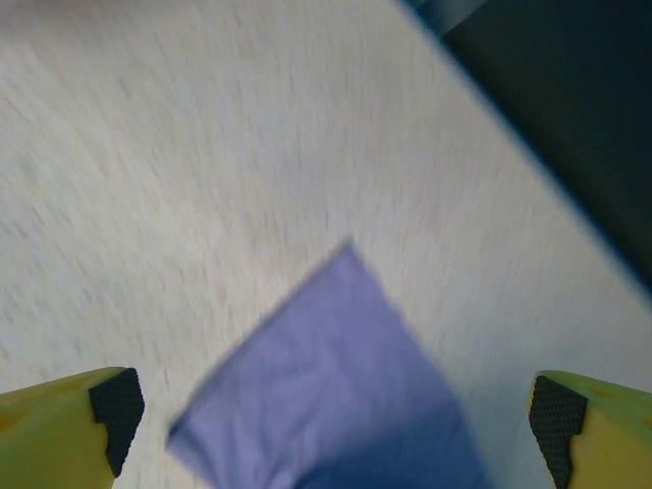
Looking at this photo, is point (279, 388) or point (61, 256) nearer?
point (61, 256)

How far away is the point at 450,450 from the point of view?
35.4 centimetres

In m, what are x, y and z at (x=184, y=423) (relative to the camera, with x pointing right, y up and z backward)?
(-0.093, -0.118, -0.258)

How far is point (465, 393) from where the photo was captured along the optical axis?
368 mm

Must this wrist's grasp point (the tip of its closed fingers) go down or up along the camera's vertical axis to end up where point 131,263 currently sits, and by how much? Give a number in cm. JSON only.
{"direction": "up", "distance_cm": 2.2}

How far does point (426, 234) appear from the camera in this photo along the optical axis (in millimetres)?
366

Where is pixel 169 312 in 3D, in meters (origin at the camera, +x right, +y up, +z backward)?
(-0.103, -0.045, -0.262)

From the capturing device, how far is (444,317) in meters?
0.366

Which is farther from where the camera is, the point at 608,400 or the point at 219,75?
the point at 219,75

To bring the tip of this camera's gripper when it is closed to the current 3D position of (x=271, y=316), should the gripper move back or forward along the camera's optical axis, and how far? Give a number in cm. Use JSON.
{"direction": "forward", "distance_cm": 19.9}

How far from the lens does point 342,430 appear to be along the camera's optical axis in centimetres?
30.9

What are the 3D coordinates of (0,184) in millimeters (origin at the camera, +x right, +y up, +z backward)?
(-189, 34, -228)

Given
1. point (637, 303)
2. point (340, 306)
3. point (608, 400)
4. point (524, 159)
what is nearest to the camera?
point (608, 400)

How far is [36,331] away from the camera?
0.750 ft

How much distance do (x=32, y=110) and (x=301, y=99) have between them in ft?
0.599

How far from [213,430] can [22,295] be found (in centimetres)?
14.4

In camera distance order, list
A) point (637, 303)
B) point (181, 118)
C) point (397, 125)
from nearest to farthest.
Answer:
point (181, 118) < point (397, 125) < point (637, 303)

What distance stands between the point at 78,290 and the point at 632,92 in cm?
46.6

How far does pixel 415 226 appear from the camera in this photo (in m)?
0.361

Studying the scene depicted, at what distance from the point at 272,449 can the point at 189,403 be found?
0.069 meters

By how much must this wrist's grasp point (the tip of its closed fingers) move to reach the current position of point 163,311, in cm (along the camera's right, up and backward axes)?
(-10.8, -1.0, -16.7)

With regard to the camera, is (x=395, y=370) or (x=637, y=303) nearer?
(x=395, y=370)

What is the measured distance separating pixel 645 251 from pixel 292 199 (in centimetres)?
45.4

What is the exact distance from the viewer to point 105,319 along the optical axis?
245 mm

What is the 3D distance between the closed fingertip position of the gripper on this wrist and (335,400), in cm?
23.3

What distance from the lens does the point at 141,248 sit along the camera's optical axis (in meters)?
0.258

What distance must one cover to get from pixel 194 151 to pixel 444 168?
0.234 m
